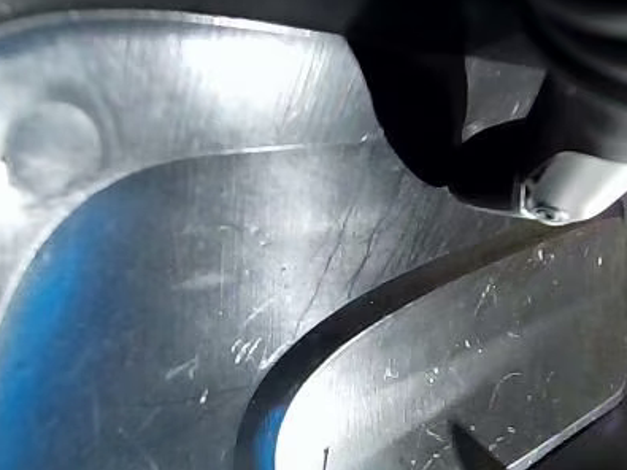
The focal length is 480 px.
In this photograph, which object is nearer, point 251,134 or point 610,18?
point 610,18

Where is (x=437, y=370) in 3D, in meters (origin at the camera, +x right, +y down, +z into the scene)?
(0.033, 0.036, 0.124)

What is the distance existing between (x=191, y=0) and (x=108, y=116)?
0.074 ft

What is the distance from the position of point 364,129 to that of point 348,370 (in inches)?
2.10

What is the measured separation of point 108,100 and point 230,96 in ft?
0.066

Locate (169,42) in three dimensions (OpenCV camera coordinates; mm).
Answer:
(-23, -31, 80)

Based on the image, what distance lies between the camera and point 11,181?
0.072 metres

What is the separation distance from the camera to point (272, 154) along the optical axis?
0.094 meters

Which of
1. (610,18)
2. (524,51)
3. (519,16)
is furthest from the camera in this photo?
(524,51)

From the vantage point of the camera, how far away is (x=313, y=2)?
0.087 metres

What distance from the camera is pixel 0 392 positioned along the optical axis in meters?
0.078

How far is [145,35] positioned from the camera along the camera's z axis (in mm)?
79

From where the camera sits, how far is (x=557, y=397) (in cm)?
16.2

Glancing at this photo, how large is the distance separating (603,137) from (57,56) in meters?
0.084

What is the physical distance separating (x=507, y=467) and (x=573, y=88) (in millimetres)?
125

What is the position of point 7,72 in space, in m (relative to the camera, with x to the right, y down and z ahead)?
(-0.043, -0.023, 0.071)

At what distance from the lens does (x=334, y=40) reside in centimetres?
9.5

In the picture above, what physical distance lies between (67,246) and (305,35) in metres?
0.056

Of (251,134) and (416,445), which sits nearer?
(251,134)

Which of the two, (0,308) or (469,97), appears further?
(469,97)

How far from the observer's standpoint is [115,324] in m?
0.081

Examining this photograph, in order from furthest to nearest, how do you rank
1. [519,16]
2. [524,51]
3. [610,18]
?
[524,51] → [519,16] → [610,18]

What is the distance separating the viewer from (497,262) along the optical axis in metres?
0.133
